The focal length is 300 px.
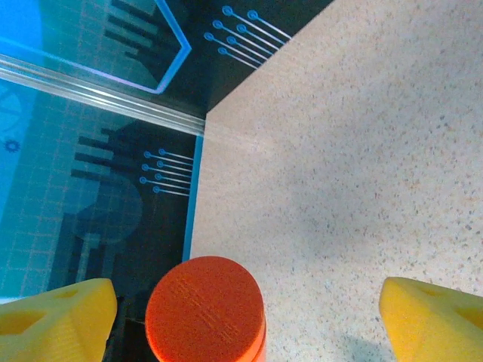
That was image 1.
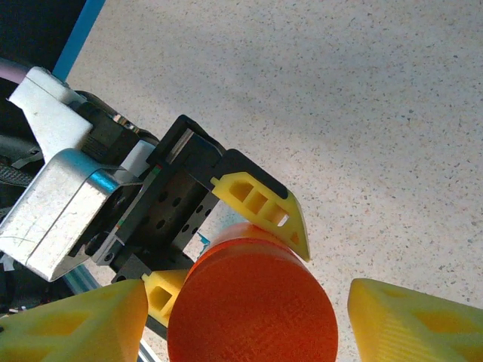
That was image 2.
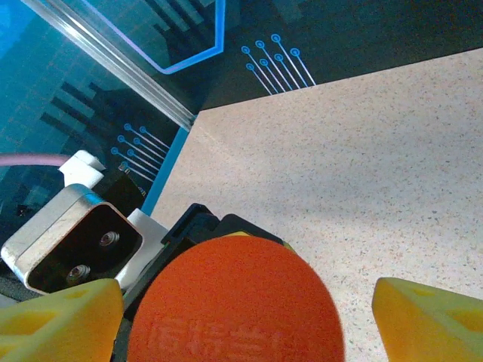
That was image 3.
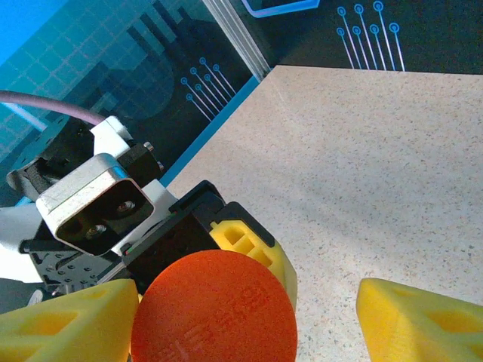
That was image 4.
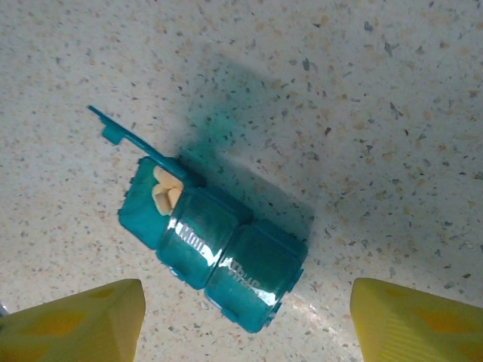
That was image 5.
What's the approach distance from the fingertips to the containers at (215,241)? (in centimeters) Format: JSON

{"estimate_cm": 3.0}

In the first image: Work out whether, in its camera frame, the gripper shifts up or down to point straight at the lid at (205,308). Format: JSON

{"estimate": "down"}

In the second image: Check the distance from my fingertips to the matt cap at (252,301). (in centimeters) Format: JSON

{"estimate_cm": 0.9}

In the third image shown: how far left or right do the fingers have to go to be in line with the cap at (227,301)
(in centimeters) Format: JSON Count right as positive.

{"right_cm": -0.5}

